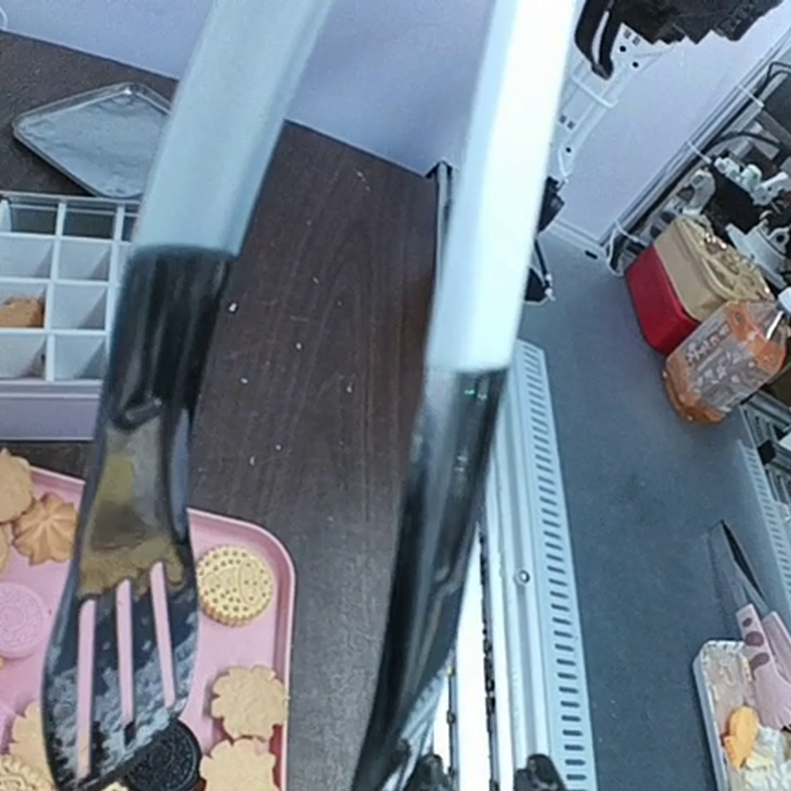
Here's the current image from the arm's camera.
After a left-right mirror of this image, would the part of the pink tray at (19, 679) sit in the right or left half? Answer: Right
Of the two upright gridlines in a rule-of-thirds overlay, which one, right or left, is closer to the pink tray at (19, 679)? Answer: Left
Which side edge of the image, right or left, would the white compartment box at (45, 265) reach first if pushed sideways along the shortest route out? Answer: Left
